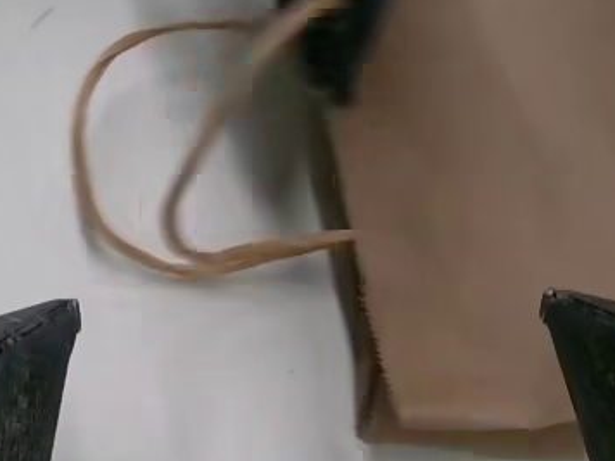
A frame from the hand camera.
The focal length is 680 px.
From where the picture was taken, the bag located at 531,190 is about 19.5 cm away.
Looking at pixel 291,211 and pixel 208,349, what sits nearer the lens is pixel 208,349.
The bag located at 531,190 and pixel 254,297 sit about 8.3 cm from each other.
